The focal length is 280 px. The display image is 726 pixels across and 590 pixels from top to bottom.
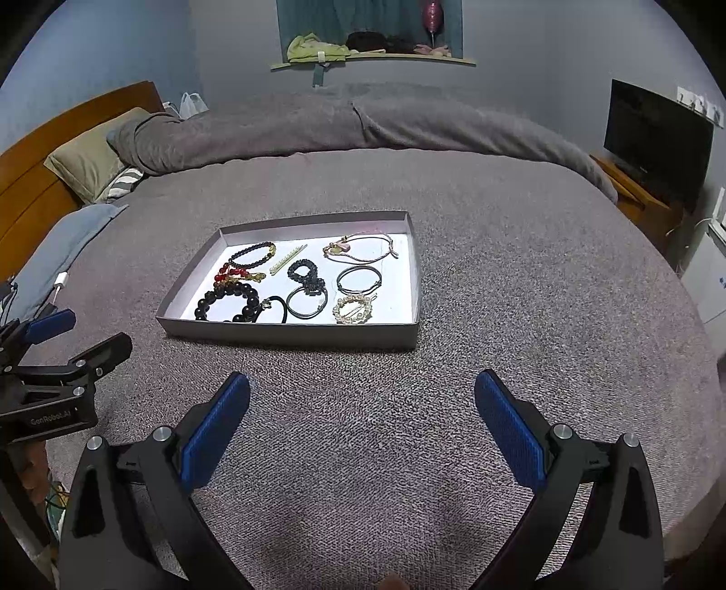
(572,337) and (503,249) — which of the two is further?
(503,249)

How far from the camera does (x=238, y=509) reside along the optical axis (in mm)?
154

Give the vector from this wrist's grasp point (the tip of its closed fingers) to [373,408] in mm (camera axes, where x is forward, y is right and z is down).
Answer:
(77, 10, 50)

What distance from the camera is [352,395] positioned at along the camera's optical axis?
0.215 m

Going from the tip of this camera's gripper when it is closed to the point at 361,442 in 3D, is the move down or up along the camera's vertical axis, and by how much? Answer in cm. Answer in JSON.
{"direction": "down", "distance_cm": 7.2}

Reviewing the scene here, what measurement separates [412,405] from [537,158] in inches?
30.47

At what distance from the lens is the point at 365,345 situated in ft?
0.801

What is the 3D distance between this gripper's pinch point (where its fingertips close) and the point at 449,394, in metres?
0.114

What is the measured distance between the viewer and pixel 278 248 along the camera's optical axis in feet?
1.259

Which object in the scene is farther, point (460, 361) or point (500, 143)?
point (500, 143)

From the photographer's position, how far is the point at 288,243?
0.391m

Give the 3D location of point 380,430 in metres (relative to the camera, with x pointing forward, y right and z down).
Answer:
(0.194, 0.016, 0.100)

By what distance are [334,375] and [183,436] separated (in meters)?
0.173

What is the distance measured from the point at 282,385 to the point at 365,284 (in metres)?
0.142

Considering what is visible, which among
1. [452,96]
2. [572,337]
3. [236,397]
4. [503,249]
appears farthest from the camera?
[452,96]

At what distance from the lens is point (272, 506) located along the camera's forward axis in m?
0.159

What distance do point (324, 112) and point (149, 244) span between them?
613mm

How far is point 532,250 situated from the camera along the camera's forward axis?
331 millimetres

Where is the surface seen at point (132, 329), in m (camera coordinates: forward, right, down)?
(0.295, -0.318, 0.044)

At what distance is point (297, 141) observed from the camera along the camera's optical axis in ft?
2.318

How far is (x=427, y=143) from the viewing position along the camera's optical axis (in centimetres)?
65.4

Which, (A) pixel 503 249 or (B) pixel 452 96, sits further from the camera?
(B) pixel 452 96

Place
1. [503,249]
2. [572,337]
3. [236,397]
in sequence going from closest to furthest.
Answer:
[236,397] < [572,337] < [503,249]

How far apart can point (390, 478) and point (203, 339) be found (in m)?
0.233

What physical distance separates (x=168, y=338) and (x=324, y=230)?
25.3cm

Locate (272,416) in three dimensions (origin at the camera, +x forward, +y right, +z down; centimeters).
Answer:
(20.7, -7.1, 9.8)

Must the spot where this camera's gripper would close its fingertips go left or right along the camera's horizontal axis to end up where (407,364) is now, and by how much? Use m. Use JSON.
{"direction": "right", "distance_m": 0.040}
